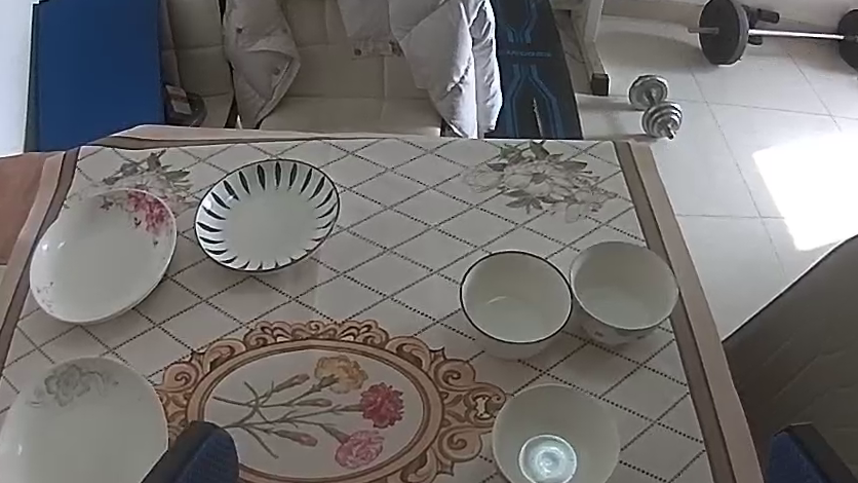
If the robot picked up the black-striped plate located at (268, 213), it would carry it to the white bowl located at (513, 296) by moving it to the right in the frame.
In image terms, the vertical direction the white bowl located at (513, 296) must move to reach the black-striped plate located at (268, 213) is up.
